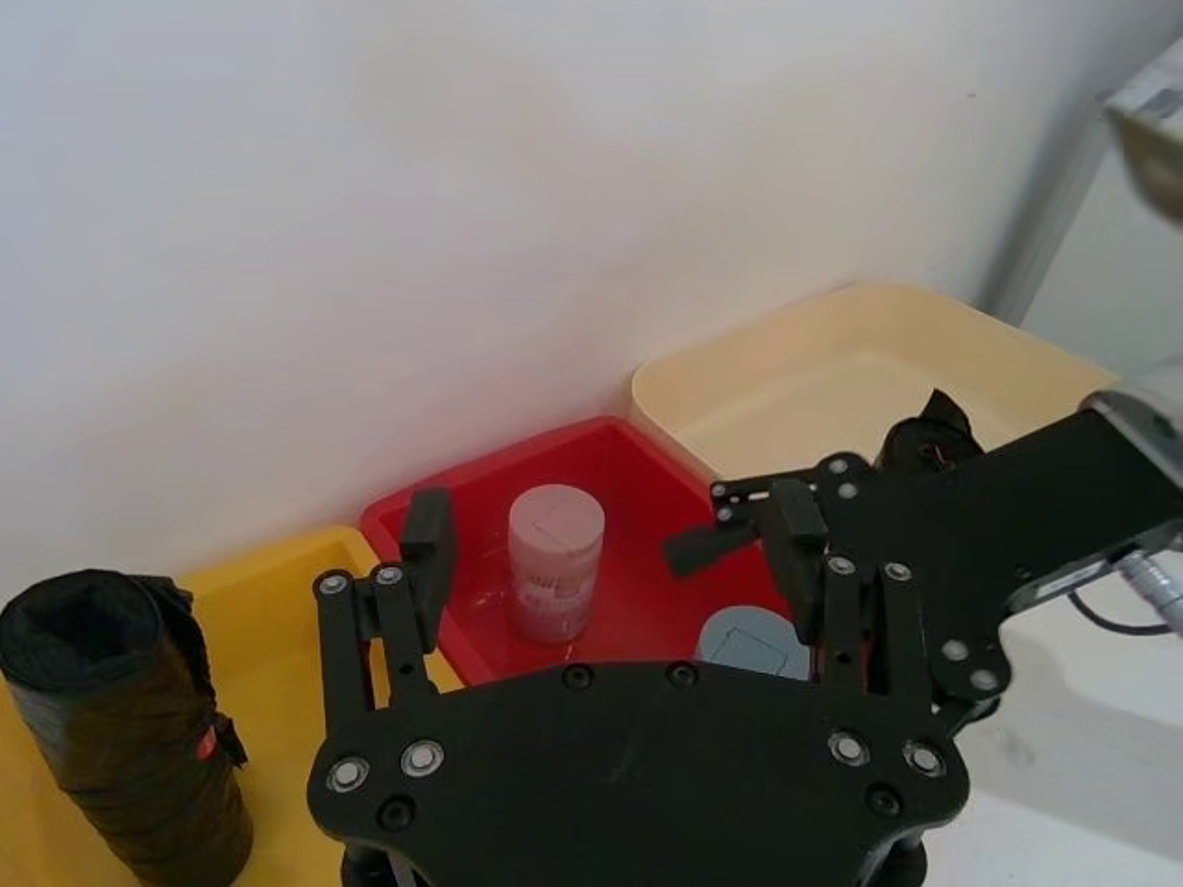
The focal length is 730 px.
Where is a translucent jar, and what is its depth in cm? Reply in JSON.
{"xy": [557, 557], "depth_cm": 36.7}
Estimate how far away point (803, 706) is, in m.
0.109
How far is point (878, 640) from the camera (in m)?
0.139
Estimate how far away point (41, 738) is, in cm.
20.9
